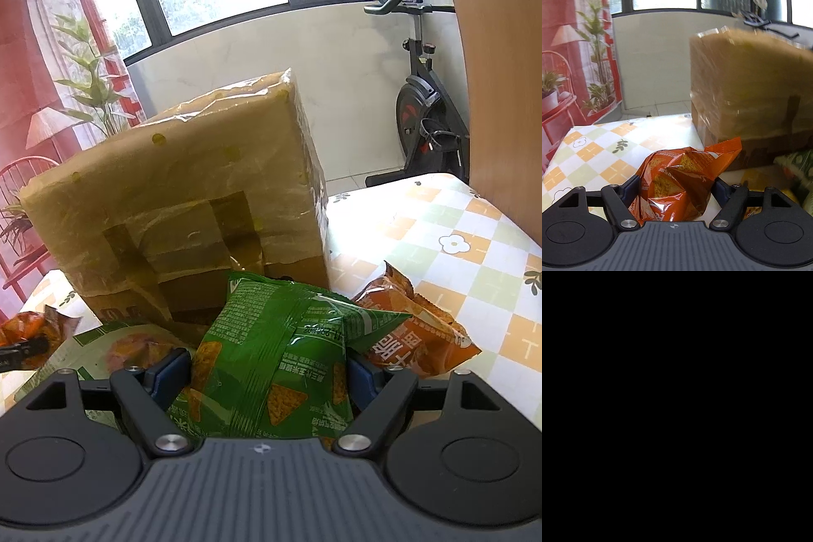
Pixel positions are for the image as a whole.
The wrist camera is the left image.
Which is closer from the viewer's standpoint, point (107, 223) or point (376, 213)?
point (107, 223)

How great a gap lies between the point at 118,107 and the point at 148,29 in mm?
583

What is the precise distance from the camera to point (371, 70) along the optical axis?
1.231m

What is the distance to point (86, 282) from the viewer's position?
287mm

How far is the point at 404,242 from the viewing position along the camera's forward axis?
34.9cm

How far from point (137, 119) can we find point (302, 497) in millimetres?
1449

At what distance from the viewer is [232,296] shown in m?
0.146

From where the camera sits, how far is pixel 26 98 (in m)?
0.706

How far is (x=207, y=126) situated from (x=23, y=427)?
0.184 meters

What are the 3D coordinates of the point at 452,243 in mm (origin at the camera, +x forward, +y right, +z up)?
(323, 216, 33)

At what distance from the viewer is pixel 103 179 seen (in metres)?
0.207

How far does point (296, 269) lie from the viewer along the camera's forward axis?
0.253 metres

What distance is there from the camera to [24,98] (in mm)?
699

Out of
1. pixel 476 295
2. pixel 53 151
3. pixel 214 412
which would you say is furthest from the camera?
pixel 53 151

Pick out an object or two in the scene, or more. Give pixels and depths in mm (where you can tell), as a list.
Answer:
- exercise bike [427,112]: 949 mm
- plastic-wrapped cardboard box [190,187]: 210 mm
- wooden panel [523,104]
- green chip bag [277,334]: 122 mm
- orange bag [25,327]

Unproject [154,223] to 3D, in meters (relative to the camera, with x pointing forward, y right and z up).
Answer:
(0.232, -0.091, 0.038)

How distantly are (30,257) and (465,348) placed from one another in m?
1.171

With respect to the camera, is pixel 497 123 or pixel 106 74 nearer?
pixel 497 123
